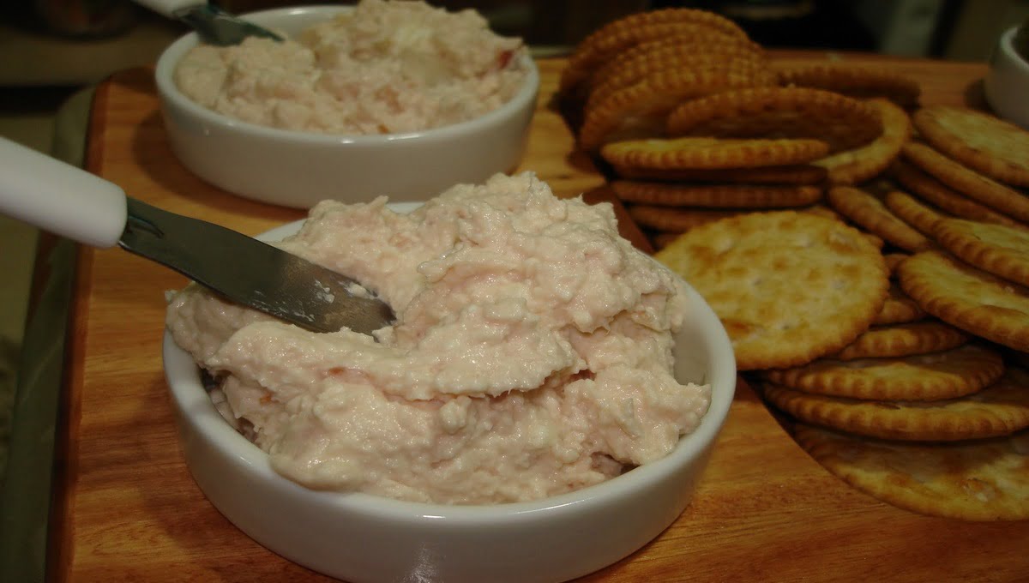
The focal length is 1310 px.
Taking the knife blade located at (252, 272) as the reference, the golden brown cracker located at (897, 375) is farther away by 0.052 m.
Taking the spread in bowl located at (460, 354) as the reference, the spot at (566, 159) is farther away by 0.161 m.
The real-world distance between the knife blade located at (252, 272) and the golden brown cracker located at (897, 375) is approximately 0.147 m.
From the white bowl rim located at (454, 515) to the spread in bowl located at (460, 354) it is 0.029 m.
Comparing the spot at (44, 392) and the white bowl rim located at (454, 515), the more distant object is the spot at (44, 392).
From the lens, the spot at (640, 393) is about 0.241 m away.
